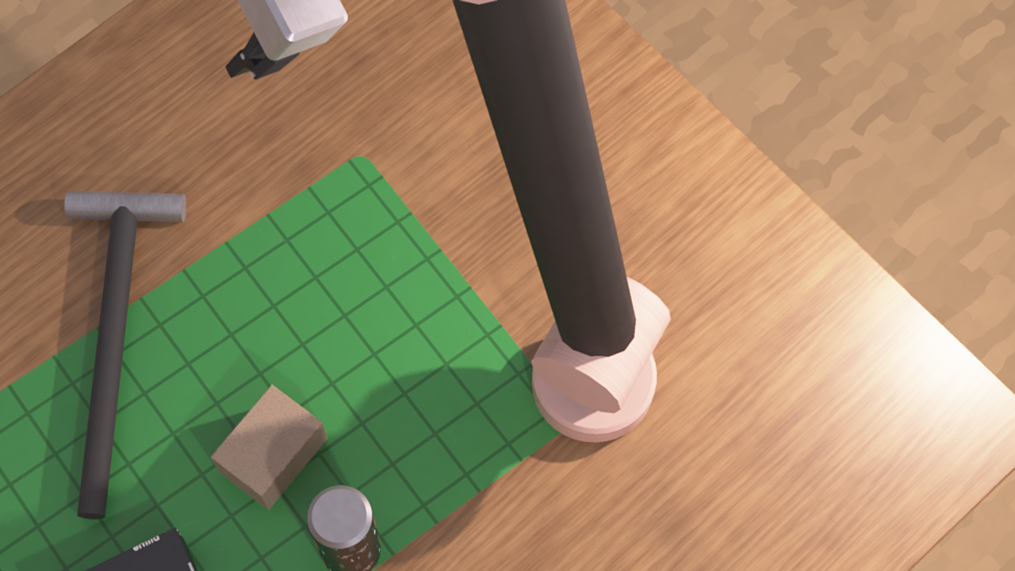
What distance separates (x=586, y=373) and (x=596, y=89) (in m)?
0.390

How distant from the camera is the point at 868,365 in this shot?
5.222ft

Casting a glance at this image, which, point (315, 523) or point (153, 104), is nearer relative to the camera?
point (315, 523)

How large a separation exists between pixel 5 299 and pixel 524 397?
0.497 m

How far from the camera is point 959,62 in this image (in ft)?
8.660

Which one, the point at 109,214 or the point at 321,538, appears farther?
the point at 109,214

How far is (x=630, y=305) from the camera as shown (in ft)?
4.578

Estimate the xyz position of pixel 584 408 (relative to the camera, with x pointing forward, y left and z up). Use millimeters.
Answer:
(1536, -69, -111)

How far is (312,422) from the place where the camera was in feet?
4.952

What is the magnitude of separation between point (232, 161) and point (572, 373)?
44.2 cm

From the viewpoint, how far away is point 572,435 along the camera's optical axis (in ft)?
5.085

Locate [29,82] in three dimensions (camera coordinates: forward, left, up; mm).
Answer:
(1687, 472, 201)

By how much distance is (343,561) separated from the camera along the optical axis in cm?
143.9

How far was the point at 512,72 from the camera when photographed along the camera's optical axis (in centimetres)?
104.0

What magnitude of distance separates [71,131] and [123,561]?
447 millimetres

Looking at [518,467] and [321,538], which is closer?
[321,538]

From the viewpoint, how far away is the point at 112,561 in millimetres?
1470
